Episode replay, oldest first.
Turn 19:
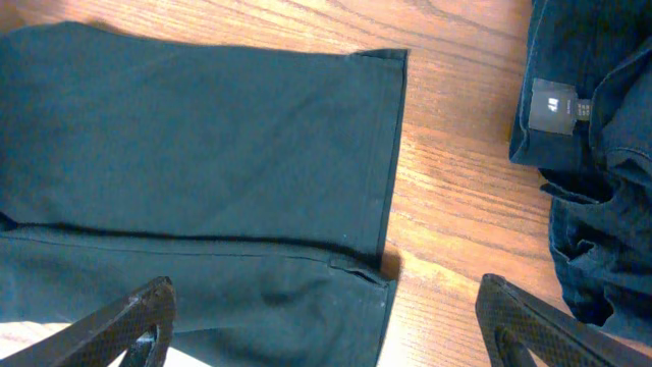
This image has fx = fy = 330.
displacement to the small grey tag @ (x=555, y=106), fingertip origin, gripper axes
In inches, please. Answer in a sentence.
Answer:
In the end effector's own frame, reaching the small grey tag @ (x=555, y=106) takes a move of 6.5 inches to the right, 0.9 inches up and 6.4 inches forward.
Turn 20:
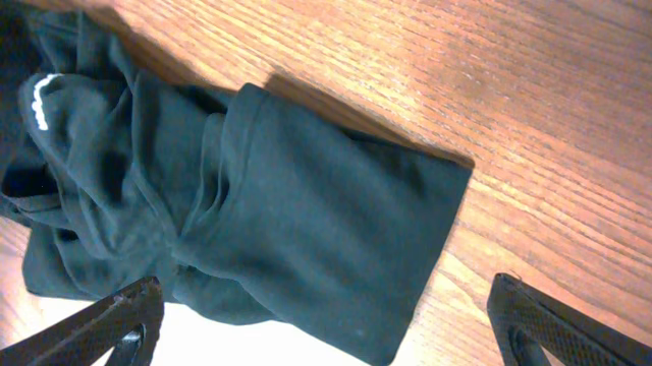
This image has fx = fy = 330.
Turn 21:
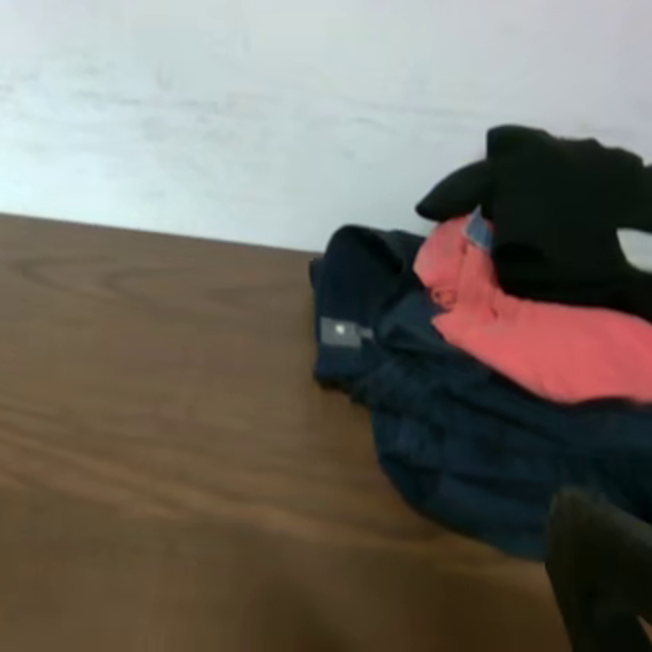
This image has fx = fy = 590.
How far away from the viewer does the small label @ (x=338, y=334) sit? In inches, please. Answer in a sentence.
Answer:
The depth of the small label @ (x=338, y=334) is 17.0 inches.
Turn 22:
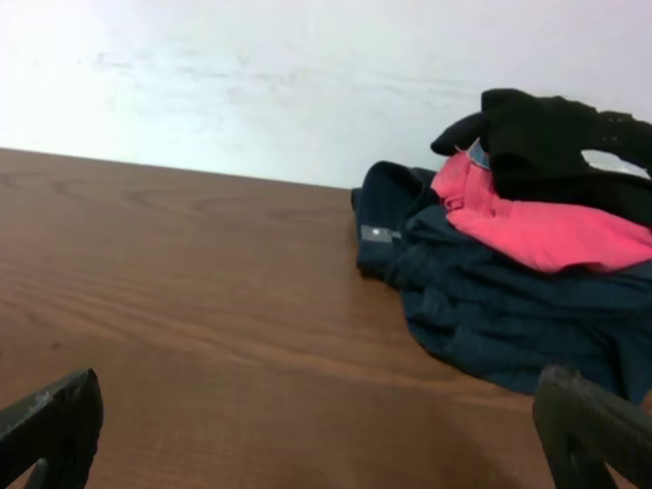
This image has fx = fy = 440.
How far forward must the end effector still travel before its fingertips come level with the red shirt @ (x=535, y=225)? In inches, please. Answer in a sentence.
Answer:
Moving straight along its axis, the tool tip reaches the level of the red shirt @ (x=535, y=225) after 9.5 inches.
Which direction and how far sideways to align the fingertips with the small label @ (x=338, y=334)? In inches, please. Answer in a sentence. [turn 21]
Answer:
Measured sideways from the fingers, the position of the small label @ (x=338, y=334) is 2.4 inches to the right.
